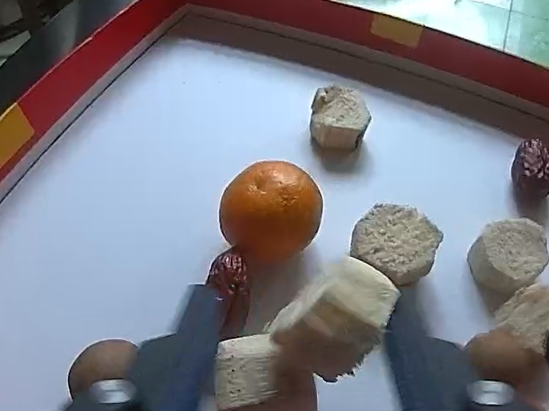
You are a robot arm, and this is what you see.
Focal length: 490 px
Supposing the image were spun a quarter turn twice, would the orange fruit at (x=270, y=208) lie to the left or right of the round brown fruit at (x=105, y=360)? Answer in JSON.
Answer: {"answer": "left"}
If this photo were mirrored left-to-right, would the round brown fruit at (x=105, y=360) appear on the left or right of the orange fruit at (x=270, y=208)? Answer in JSON.
Answer: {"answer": "right"}
To crop the round brown fruit at (x=105, y=360) out of the photo while keeping the orange fruit at (x=270, y=208), which edge should you trim from: top or bottom? Answer in JSON.
Answer: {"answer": "bottom"}
